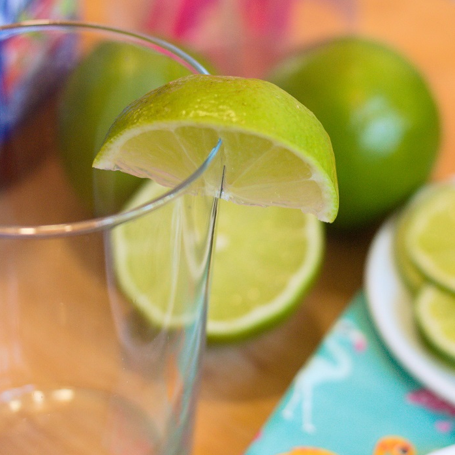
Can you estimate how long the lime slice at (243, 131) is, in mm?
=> 47
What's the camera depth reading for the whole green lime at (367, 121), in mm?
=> 397
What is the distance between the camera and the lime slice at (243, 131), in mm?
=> 276
